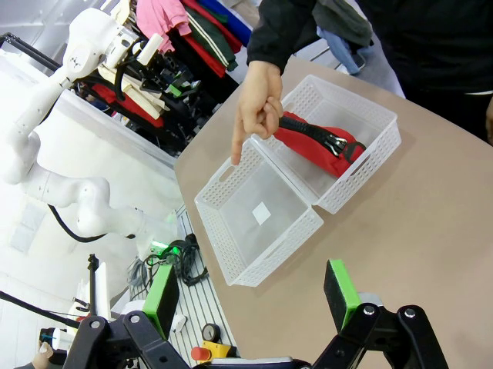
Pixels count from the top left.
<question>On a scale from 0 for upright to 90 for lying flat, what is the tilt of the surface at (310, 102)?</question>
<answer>About 8 deg.</answer>
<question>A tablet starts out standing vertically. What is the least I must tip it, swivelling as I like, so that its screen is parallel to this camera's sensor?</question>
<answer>About 38 deg.</answer>
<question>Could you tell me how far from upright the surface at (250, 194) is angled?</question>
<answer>About 89 deg.</answer>
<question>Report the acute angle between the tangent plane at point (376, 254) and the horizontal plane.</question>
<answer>About 0 deg.</answer>
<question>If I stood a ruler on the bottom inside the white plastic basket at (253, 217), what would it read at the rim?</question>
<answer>About 2.8 inches.</answer>
